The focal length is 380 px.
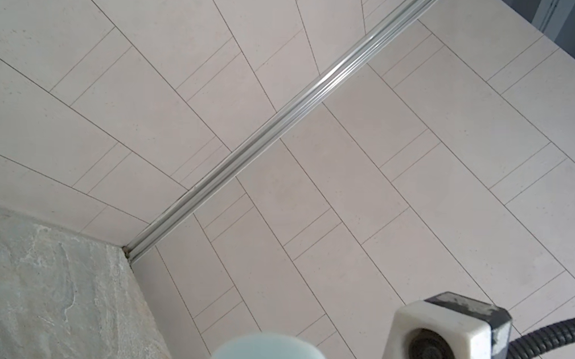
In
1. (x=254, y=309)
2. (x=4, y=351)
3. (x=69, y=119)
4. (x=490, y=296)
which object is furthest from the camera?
(x=254, y=309)

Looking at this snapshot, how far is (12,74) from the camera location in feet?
1.63

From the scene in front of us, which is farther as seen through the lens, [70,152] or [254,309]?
[254,309]

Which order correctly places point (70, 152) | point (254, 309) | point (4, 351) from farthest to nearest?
point (254, 309), point (70, 152), point (4, 351)

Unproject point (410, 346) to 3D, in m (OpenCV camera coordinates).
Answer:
(0.053, 0.069, 0.164)

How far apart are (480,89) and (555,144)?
16.1 centimetres

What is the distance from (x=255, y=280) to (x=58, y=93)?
0.49 meters

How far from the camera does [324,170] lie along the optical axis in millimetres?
839

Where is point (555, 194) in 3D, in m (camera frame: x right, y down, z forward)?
(0.466, 0.032, 0.716)

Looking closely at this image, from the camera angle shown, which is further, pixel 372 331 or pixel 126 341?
pixel 372 331

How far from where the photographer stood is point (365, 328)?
717 mm

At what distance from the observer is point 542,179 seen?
0.73m

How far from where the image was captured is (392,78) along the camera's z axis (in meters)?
0.86

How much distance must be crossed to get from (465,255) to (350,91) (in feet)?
1.30

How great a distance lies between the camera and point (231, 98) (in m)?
0.77

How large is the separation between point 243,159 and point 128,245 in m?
0.34

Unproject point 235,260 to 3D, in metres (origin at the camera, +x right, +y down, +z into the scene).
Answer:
(-0.120, 0.173, 0.826)

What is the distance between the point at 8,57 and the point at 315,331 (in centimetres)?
65.0

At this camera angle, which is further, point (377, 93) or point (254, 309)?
point (377, 93)

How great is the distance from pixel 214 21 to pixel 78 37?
209mm

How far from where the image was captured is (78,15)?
0.51 m

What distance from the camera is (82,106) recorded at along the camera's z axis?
589 millimetres

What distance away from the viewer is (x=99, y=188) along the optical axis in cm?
71.3
